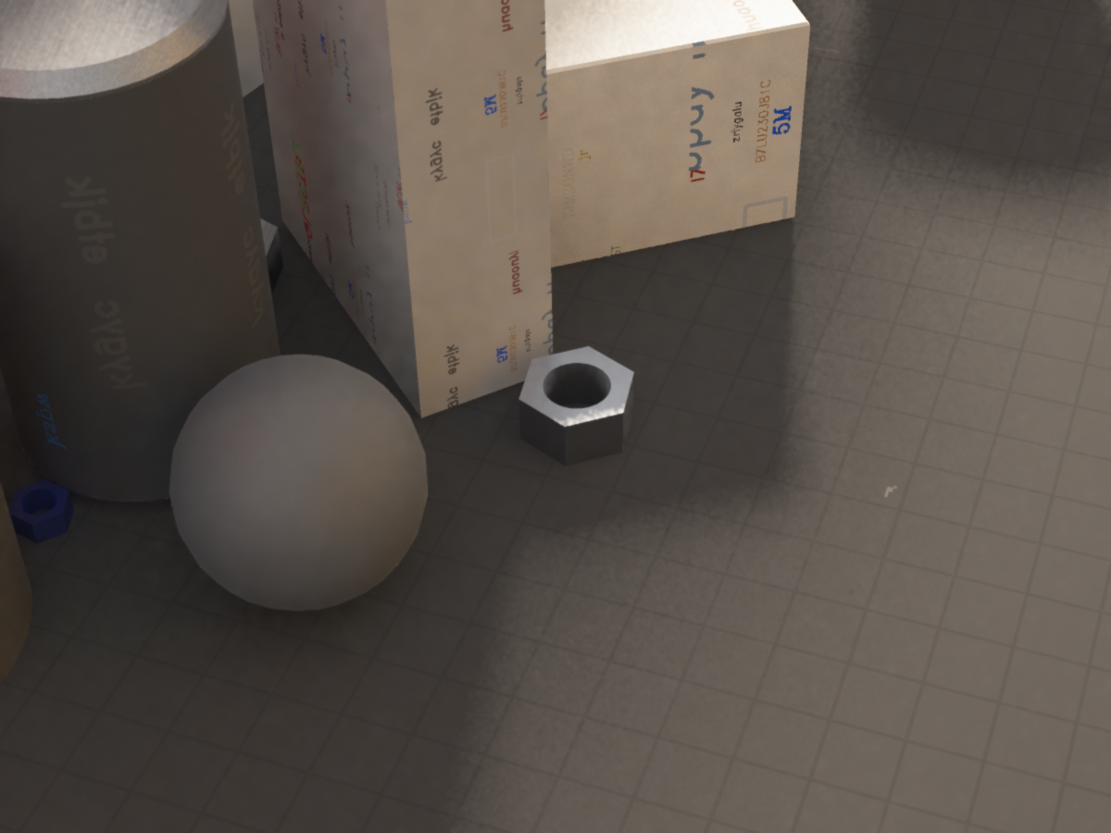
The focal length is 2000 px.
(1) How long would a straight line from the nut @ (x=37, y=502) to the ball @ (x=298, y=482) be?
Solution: 9.3 cm
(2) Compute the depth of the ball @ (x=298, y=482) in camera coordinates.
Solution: 41.5 cm
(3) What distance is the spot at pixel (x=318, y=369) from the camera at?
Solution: 43.1 cm
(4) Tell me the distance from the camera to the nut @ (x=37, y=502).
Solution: 47.7 cm
